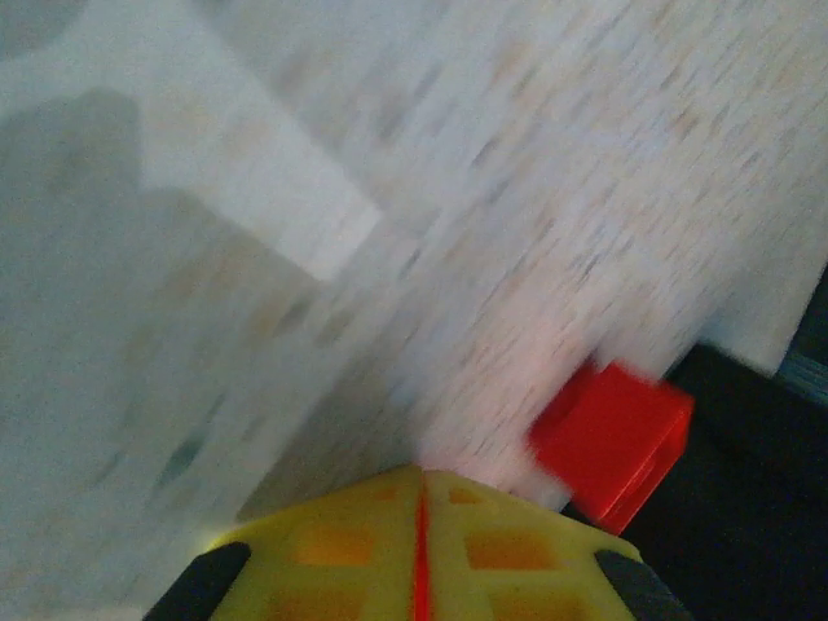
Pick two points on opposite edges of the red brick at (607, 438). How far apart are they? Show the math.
Physical size ≈ 3.2 cm
Endpoints: (568, 491), (652, 381)
Size in pixels = √((652 - 568)² + (491 - 381)²) = 138 px
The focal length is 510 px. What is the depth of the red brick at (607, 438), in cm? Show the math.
Distance = focal length × physical size / size in pixels = 510 × 3.2 / 138 = 11.8 cm
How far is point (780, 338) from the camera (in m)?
0.41
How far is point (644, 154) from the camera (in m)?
0.09
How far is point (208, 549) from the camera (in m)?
0.07
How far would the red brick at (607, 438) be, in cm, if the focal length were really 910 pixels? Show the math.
Distance = focal length × physical size / size in pixels = 910 × 3.2 / 138 = 21.1 cm
